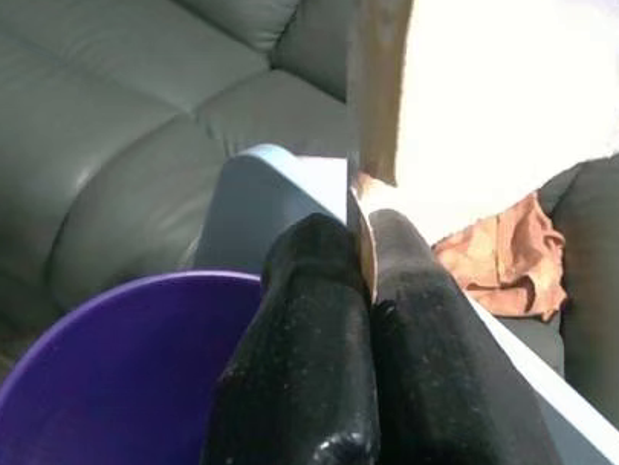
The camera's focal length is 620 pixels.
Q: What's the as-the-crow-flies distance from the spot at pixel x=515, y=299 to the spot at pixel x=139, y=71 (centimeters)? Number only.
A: 57
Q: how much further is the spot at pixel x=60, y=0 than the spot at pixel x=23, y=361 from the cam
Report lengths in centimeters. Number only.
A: 52
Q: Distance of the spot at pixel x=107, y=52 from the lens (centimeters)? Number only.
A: 83
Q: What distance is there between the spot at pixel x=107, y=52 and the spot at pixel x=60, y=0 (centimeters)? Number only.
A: 12
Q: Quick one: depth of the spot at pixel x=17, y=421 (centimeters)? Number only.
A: 36
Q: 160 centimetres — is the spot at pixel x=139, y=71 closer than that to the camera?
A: Yep
